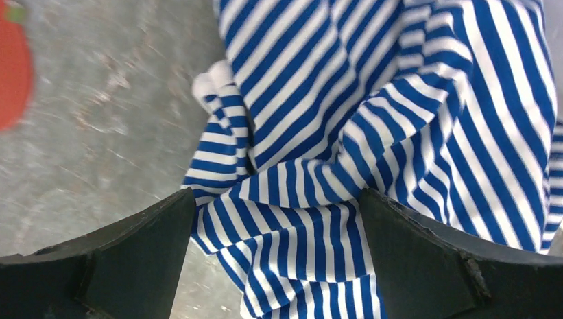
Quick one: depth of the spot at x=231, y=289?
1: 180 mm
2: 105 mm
1

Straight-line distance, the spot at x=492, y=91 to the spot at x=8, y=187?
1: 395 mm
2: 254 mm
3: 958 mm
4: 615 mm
2

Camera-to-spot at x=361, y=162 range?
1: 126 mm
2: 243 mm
1

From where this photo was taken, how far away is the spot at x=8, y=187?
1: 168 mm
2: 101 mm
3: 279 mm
1

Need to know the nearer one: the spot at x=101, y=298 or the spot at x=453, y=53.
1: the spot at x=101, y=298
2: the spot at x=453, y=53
1

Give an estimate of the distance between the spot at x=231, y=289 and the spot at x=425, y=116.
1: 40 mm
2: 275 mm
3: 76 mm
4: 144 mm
4

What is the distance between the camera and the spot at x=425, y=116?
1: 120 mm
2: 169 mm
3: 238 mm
1

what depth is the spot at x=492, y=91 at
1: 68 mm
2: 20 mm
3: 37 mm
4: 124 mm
4

